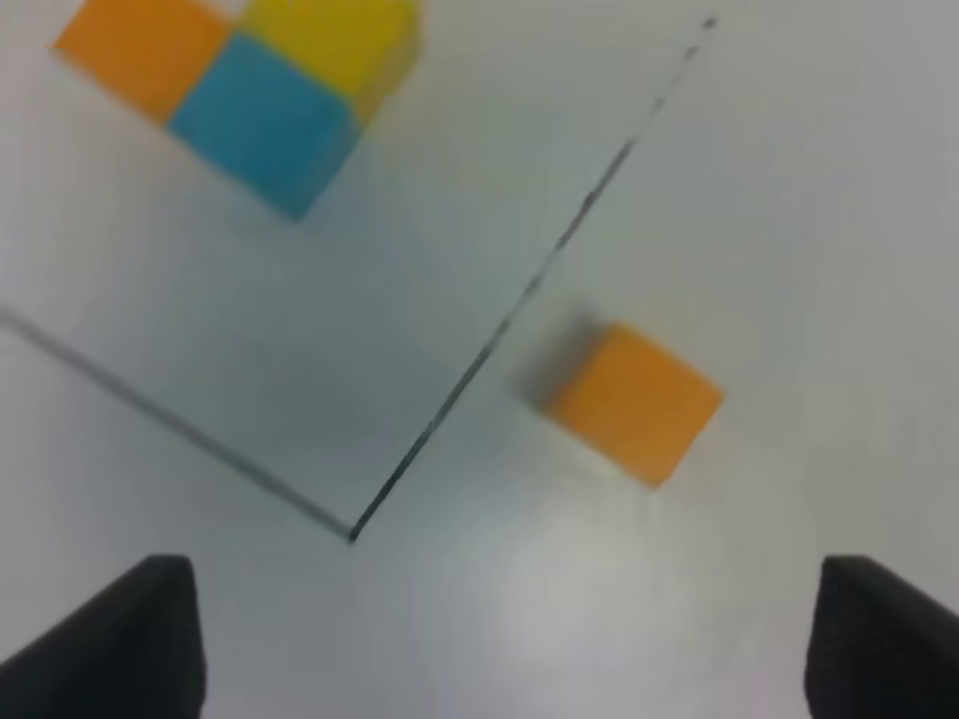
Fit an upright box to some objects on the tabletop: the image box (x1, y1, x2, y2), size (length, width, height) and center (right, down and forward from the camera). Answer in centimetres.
blue cube: [169, 33, 360, 219], [5.0, 4.3, 3.1], [-7.4, -8.2, 32.7] cm

